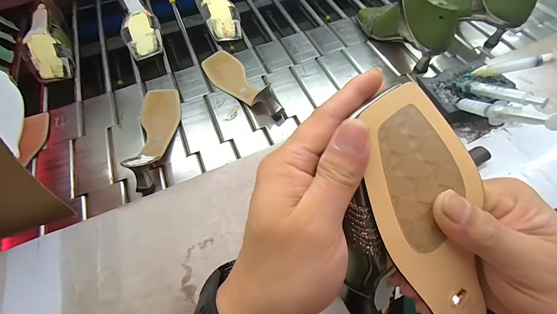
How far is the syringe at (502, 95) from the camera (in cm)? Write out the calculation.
Opposite edges: (456, 84), (547, 103)
Actual size ≈ 13.0 cm
Apparent size = √((547 − 456)² + (103 − 84)²) = 93 px
Focal length ≈ 260 px
Distance from the camera = focal length × actual size ÷ apparent size = 260 × 13.0 ÷ 93 = 36.3 cm
